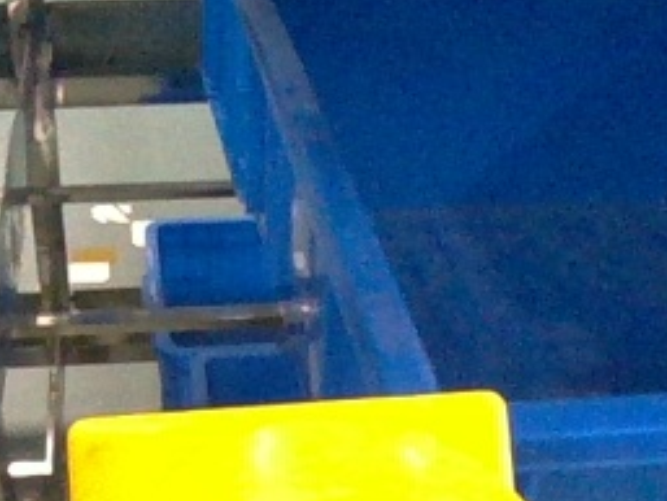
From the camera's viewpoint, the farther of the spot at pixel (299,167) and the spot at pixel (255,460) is the spot at pixel (299,167).
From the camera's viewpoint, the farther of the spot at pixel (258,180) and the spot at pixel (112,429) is the spot at pixel (258,180).
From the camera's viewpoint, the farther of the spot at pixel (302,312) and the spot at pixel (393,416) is the spot at pixel (302,312).
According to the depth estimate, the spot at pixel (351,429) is 7.1 cm from the camera.
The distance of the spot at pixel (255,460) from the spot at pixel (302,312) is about 46.9 cm.
